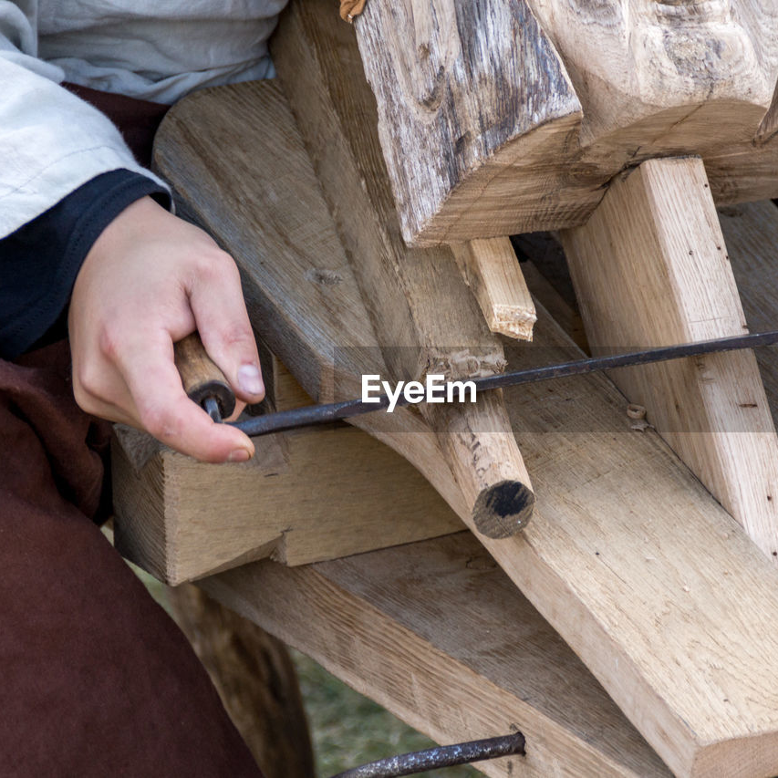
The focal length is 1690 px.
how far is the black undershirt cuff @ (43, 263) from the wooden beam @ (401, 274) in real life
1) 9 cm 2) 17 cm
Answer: 2
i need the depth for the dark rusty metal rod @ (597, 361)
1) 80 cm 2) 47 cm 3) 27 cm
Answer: 1
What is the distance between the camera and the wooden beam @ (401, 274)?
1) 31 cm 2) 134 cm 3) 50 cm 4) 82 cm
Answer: 4
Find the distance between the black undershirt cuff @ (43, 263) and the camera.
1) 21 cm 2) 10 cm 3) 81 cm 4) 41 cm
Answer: 3
